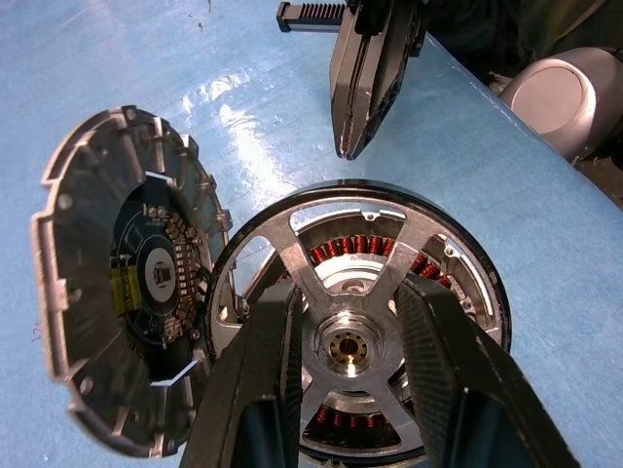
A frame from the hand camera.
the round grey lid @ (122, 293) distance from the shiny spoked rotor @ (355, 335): 2.2 inches
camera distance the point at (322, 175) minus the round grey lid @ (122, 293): 4.7 inches
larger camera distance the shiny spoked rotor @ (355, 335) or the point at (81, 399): the shiny spoked rotor @ (355, 335)
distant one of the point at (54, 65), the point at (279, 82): the point at (54, 65)
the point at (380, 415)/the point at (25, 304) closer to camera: the point at (380, 415)
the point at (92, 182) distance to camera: 3.2 inches
